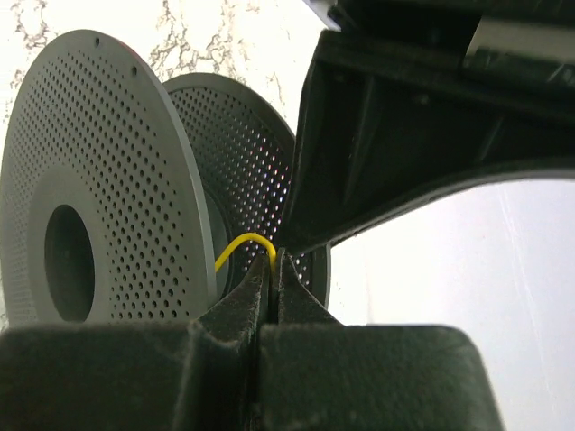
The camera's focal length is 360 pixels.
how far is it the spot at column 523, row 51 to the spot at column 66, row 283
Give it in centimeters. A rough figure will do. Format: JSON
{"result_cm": 20}
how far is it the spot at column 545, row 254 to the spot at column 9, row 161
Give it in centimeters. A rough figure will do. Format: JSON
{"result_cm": 56}
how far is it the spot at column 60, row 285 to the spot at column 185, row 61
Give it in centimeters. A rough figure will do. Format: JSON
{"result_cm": 31}
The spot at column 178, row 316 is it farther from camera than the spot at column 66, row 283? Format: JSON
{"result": false}
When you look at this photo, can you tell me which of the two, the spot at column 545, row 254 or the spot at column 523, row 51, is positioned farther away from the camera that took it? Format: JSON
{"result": "spot at column 545, row 254"}
